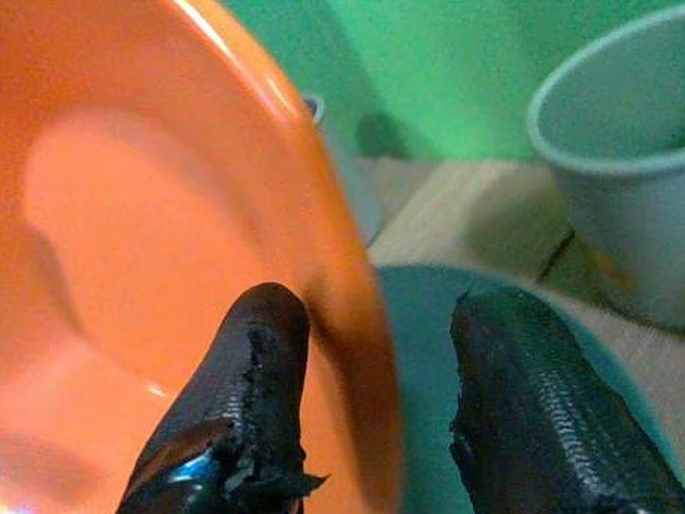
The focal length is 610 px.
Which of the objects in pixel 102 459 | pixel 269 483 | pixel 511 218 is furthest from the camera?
pixel 511 218

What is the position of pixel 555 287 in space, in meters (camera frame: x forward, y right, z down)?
(0.270, 0.095, 0.014)

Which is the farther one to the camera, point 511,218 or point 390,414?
point 511,218

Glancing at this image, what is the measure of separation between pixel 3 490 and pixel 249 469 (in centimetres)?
17.7

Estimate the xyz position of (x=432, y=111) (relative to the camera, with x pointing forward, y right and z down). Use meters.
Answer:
(0.355, 0.052, -0.085)

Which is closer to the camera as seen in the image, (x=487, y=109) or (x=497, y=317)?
(x=497, y=317)

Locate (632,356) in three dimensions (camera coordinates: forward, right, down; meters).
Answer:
(0.229, 0.109, 0.038)

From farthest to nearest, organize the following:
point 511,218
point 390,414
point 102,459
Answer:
point 511,218 > point 102,459 > point 390,414

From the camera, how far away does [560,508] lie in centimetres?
6.0

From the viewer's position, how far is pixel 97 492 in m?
0.20

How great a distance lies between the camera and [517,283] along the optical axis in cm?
28.3

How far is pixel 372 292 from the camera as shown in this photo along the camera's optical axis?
0.310 ft

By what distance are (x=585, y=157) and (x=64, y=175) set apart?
7.27 inches

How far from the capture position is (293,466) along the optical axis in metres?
0.07

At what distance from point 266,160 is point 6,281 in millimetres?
132

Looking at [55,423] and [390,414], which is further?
[55,423]

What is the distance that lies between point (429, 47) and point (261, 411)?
28.3cm

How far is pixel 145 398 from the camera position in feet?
0.65

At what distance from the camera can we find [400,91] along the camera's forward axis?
361 millimetres

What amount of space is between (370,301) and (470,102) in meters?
0.26

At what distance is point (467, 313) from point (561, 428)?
0.03 metres

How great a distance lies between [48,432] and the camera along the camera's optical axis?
200 millimetres

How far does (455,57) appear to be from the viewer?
308 millimetres
